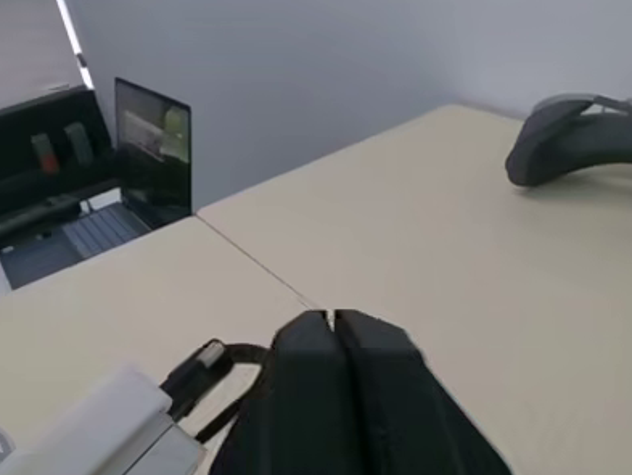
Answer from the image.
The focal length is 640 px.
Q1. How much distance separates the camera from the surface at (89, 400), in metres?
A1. Depth: 0.117 m.

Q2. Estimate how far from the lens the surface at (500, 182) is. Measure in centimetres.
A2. 65.2 cm, roughly.

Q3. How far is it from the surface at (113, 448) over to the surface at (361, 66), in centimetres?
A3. Somewhere around 93.2 cm.

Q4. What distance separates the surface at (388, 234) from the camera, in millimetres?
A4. Somewhere near 601 mm.

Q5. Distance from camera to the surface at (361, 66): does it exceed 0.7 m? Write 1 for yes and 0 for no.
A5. 1

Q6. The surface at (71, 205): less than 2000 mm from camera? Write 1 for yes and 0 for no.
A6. 1

